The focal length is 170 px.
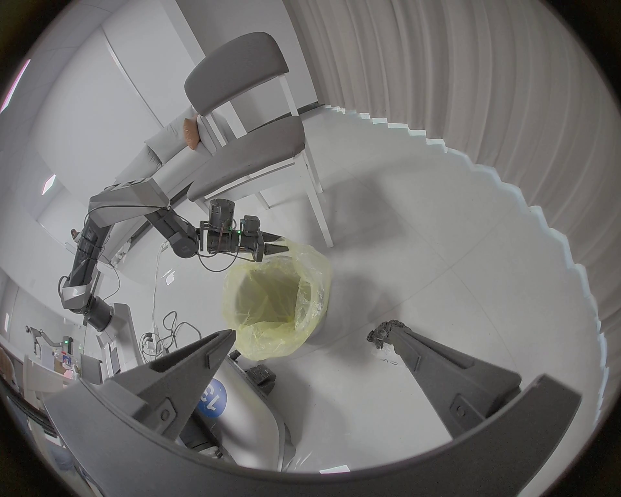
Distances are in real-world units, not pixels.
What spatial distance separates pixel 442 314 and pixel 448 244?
267 mm

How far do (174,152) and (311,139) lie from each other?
1.58 m

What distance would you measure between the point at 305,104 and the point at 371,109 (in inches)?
48.26

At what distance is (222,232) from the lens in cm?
33.8

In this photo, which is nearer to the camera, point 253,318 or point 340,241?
point 253,318

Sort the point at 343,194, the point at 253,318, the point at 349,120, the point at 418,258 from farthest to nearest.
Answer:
the point at 349,120 → the point at 343,194 → the point at 418,258 → the point at 253,318

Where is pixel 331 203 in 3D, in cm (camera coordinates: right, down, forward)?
(10.9, -23.2, 83.3)

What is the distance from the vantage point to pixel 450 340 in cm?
37.8

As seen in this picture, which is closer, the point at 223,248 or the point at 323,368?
the point at 223,248

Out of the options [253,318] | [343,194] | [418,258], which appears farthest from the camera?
[343,194]

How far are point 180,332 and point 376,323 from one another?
3.115 ft

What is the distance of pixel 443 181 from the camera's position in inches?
26.74

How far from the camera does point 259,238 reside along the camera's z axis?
402 mm

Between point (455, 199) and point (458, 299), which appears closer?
point (458, 299)

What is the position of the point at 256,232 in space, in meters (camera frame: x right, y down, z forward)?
(-0.131, -0.040, 0.397)

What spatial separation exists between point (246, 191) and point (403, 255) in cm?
57.0

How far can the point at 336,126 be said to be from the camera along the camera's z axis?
1.42 m

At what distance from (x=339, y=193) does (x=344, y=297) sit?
54.8 centimetres

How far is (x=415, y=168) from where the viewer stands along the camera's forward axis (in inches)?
30.99

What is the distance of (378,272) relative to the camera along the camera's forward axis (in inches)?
22.53

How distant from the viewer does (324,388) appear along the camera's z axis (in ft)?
1.42

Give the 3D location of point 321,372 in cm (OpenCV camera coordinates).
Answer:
(3.7, 39.4, 46.1)

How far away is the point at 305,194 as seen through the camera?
94.2 cm
